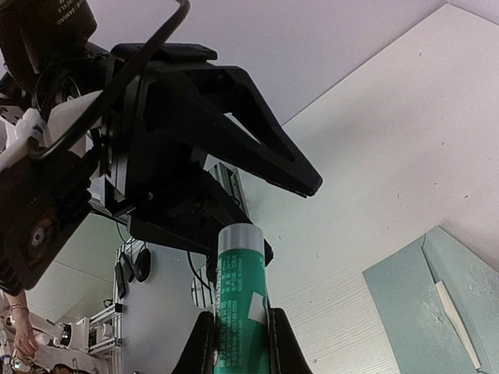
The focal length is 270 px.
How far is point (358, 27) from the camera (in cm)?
48.0
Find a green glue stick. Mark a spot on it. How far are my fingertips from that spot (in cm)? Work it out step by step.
Where the fingertips would meet: pixel (242, 324), depth ≈ 9.3 cm
Green glue stick: pixel (242, 284), depth ≈ 8.9 cm
Ahead = object depth − fingertip depth = 8.9 − 9.3 = -0.4 cm
Right of the fingertips ≈ 0.0 cm
Down from the fingertips ≈ -1.8 cm
Distance = √(ahead² + right² + down²) = √((-0.4)² + 0.0² + (-1.8)²) = 1.8 cm
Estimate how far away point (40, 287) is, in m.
1.399
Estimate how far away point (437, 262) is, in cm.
28.5
